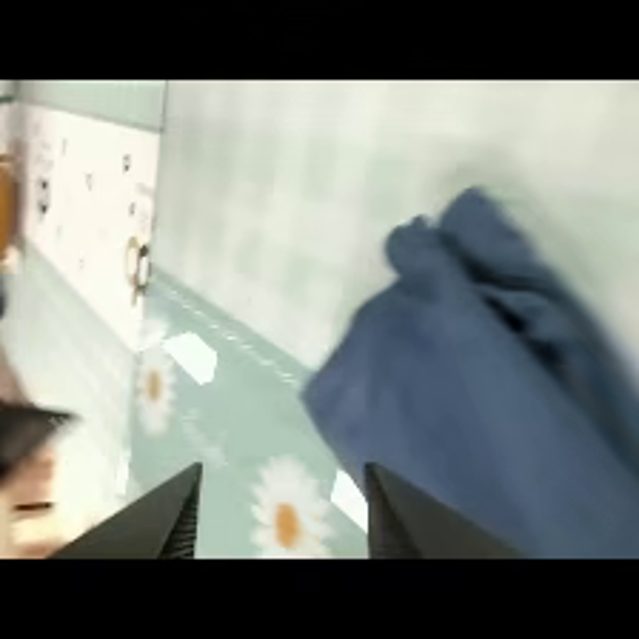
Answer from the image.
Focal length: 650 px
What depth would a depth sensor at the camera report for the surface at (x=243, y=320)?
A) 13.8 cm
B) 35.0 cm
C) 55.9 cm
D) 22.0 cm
C
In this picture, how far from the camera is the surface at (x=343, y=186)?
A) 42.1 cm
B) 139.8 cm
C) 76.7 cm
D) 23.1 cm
A
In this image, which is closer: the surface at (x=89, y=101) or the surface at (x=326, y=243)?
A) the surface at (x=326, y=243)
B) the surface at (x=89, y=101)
A
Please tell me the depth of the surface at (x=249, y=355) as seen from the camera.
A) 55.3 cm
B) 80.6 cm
A
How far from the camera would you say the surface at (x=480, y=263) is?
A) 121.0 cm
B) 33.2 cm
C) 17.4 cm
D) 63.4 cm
B
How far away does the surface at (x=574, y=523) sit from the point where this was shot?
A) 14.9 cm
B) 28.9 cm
B
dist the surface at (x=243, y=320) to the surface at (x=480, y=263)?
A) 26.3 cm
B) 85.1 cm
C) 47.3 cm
A
